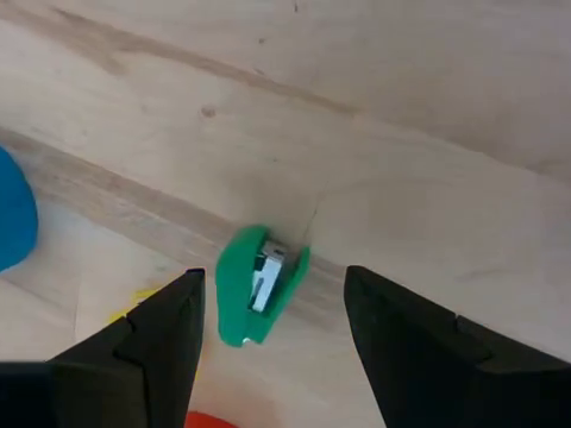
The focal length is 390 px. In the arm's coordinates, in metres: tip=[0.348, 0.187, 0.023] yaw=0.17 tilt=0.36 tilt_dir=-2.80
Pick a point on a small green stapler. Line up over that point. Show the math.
Small green stapler: at (259, 285)
Where the gripper would land: (283, 264)
Gap right in the picture ≈ -0.006 m
Gap up in the picture ≈ -0.007 m
Picture right, in the arm's axes = (cos(yaw), sin(yaw)) = (cos(0.17), sin(0.17)) = (0.986, 0.169)
Picture up, in the arm's axes = (-sin(yaw), cos(yaw)) = (-0.169, 0.986)
Move = gap right × picture right + gap up × picture up = -0.006 × (0.986, 0.169) + (-0.007) × (-0.169, 0.986) = (-0.005, -0.008) m
Goal = tip + move = (0.348, 0.187) + (-0.005, -0.008) = (0.343, 0.179) m
Distance to move = √((-0.005)² + (-0.008)²) = 0.009 m
Already lined up (within 0.02 m)? 0.009 < 0.02, so yes
